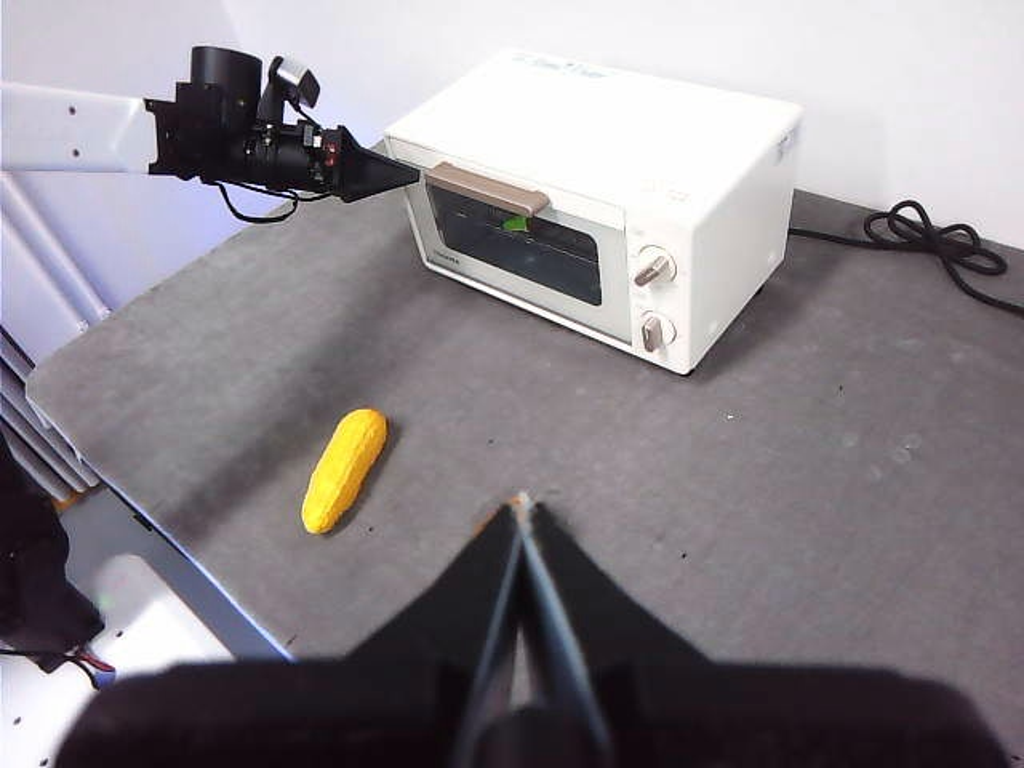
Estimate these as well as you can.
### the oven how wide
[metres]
0.263 m

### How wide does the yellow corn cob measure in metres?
0.047 m

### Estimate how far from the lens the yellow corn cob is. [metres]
0.662 m

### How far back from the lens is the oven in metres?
0.637 m

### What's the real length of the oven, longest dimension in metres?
0.380 m

